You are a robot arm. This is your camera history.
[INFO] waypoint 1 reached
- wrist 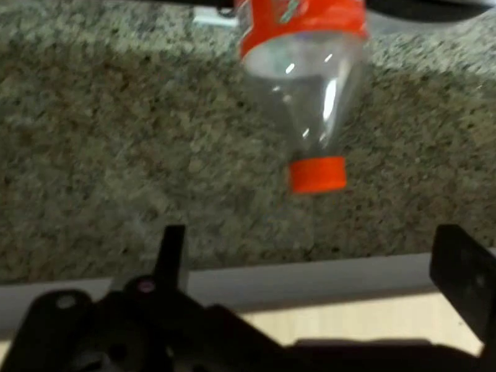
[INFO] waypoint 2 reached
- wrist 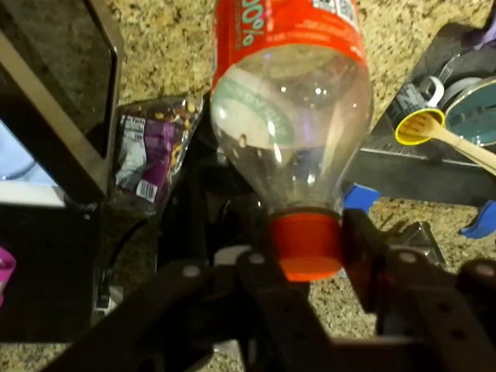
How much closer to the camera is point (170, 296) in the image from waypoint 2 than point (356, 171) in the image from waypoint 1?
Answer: 52.2 cm
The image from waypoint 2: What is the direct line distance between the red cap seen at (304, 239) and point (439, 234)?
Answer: 104.9 cm
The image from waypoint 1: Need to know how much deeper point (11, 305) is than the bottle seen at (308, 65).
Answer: 19.2 cm
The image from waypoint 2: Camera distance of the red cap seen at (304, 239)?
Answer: 15.5 cm
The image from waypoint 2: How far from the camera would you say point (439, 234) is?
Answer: 110.5 cm
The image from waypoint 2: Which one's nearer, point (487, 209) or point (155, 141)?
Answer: point (155, 141)
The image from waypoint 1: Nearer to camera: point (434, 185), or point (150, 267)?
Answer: point (150, 267)
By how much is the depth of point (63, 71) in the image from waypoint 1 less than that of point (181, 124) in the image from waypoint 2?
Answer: 14.6 cm
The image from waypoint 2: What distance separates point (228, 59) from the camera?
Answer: 17.6 cm
